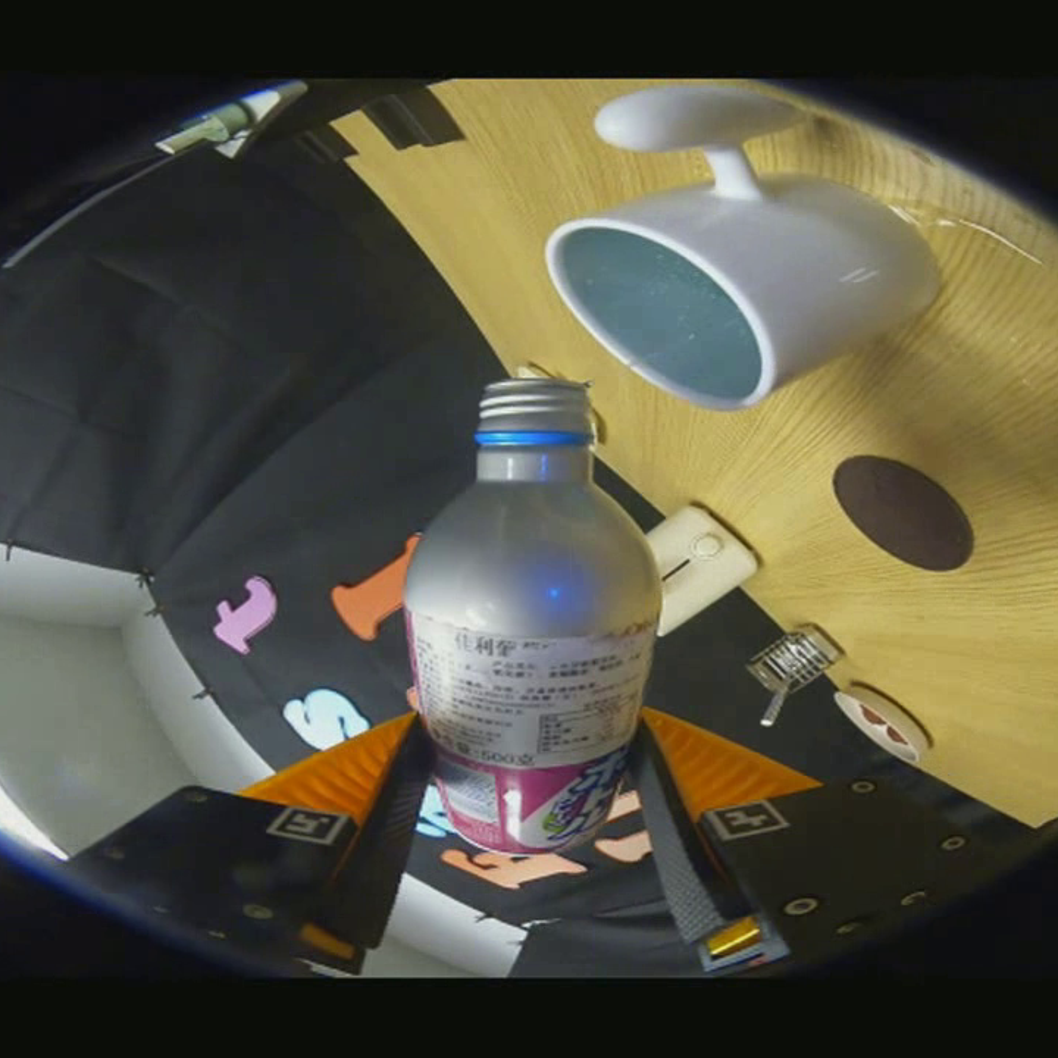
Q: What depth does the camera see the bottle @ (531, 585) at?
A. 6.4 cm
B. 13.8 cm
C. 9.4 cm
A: C
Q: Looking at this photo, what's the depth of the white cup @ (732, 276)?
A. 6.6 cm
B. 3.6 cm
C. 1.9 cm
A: A
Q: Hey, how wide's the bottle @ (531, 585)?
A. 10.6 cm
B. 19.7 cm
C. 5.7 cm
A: C
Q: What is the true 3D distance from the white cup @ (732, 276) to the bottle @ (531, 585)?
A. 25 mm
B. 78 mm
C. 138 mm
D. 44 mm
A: B
